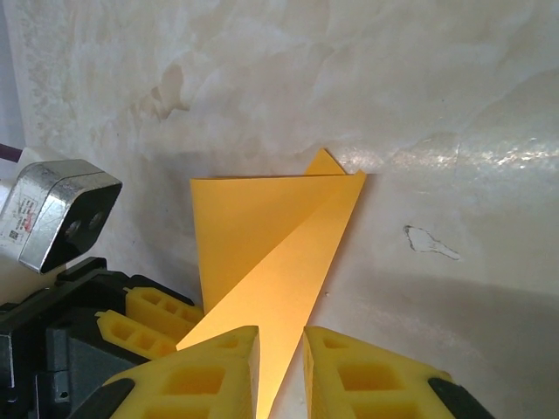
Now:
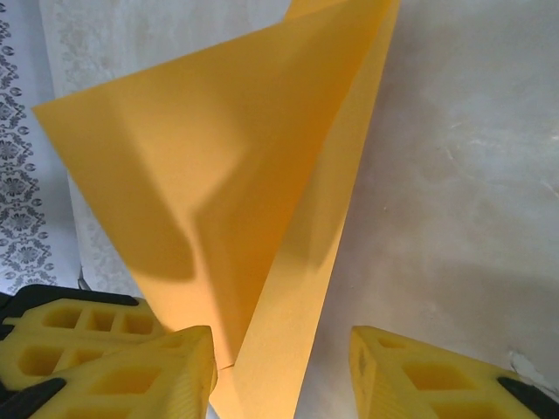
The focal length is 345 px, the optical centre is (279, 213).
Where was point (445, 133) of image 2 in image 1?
[252, 129]
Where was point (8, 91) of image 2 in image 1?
out of view
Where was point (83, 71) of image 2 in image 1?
[47, 104]
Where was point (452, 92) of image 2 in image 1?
[251, 105]
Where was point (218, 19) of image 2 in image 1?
[139, 63]
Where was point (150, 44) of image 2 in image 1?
[97, 80]
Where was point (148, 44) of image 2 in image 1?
[95, 81]
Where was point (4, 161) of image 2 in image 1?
out of view
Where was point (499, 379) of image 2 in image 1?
on the gripper
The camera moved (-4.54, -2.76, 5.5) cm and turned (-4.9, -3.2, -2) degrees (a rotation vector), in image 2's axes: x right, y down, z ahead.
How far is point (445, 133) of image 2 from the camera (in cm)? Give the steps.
In image 1: (252, 129)
Lens distortion: small
Without the rotation = (252, 129) rotated by (4.9, 3.2, 2) degrees = (274, 97)
Parallax in x = 274 − 445 = -171 px
Pixels from centre = 274 − 279 = -5 px
Depth = (focal length × move right − pixels from centre × move ahead) / parallax = (345 × (-4.54) − (-5) × 5.5) / (-171) = (-1566.3 − (-27.5)) / (-171) = -1538.8 / (-171) = 9.0 cm
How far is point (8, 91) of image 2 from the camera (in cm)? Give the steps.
In image 1: out of view, so can't triangulate
Depth ≈ 52.3 cm
